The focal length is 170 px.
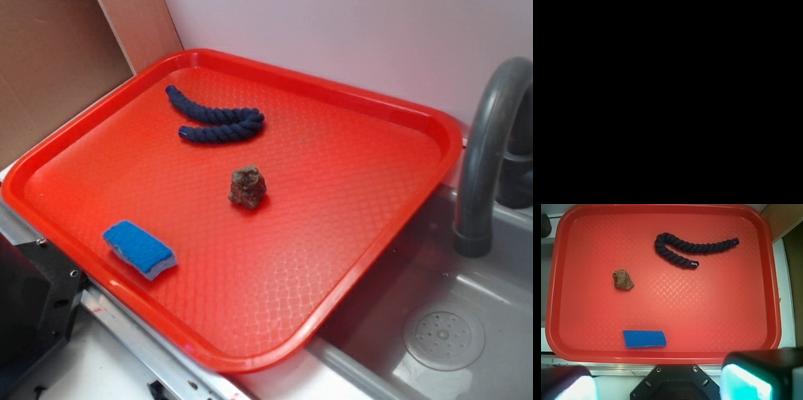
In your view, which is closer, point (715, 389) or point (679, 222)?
point (715, 389)

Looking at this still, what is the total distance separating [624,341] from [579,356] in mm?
81

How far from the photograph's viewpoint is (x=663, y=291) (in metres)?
0.29

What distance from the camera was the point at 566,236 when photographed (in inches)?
11.53

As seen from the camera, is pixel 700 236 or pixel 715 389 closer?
pixel 715 389

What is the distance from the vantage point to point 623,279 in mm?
265

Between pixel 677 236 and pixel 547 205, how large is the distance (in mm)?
261

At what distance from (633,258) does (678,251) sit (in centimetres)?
8.3

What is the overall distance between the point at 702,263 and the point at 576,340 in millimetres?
264

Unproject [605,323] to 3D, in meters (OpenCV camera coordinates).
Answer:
(-0.115, 0.037, 0.280)

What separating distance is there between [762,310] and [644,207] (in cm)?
28.9

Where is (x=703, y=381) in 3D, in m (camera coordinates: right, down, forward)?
(0.051, 0.126, 0.259)

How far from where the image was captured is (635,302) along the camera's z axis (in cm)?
28.9

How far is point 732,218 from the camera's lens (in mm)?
326

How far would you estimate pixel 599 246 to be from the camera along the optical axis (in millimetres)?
299

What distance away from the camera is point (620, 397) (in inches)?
10.43

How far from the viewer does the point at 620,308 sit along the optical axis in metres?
0.29

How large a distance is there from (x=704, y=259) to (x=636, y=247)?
0.413ft

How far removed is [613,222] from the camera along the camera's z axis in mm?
307

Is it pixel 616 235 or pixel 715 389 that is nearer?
pixel 715 389

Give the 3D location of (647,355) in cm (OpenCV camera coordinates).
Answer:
(-4.0, 8.8, 26.7)
